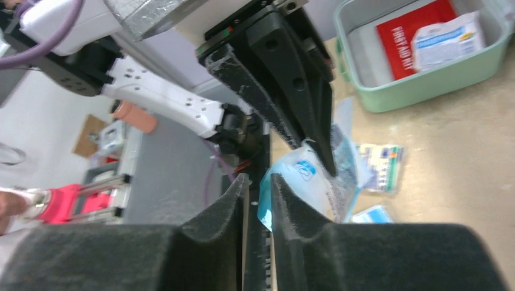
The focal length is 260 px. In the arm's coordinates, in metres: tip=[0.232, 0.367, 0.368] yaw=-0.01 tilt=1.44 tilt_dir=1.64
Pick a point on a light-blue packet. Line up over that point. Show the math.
Light-blue packet: at (310, 181)
Going straight down, the gripper lands at: (377, 255)
Error right in the image ~ 0.014 m (measured in the arm's xy plane; from this camera angle, the point appears left of the landing spot)
Error up in the image ~ 0.009 m
Image right, in the arm's axes = (cos(yaw), sin(yaw)) = (cos(-0.01), sin(-0.01)) = (1.000, -0.010)
Image up, in the arm's axes = (-sin(yaw), cos(yaw)) = (0.010, 1.000)
Move = error right * image right + error up * image up = 0.014 * (1.000, -0.010) + 0.009 * (0.010, 1.000) = (0.014, 0.009) m
New position = tip + move = (0.232, 0.367) + (0.014, 0.009) = (0.246, 0.376) m
Length of the move = sqrt(0.014**2 + 0.009**2) = 0.017 m
Lined up before moving (within 0.02 m)? 0.017 < 0.02, so yes
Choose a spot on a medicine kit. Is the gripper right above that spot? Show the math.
Medicine kit: at (387, 94)
Going straight down, the gripper lands at: (377, 255)
Error right in the image ~ 0.078 m
Error up in the image ~ 0.243 m
Image right, in the arm's axes = (cos(yaw), sin(yaw)) = (cos(-0.01), sin(-0.01)) = (1.000, -0.010)
Image up, in the arm's axes = (-sin(yaw), cos(yaw)) = (0.010, 1.000)
Move = error right * image right + error up * image up = 0.078 * (1.000, -0.010) + 0.243 * (0.010, 1.000) = (0.080, 0.242) m
New position = tip + move = (0.232, 0.367) + (0.080, 0.242) = (0.312, 0.609) m
Length of the move = sqrt(0.080**2 + 0.242**2) = 0.255 m
Lined up (within 0.02 m)? 0.255 >= 0.02, so no
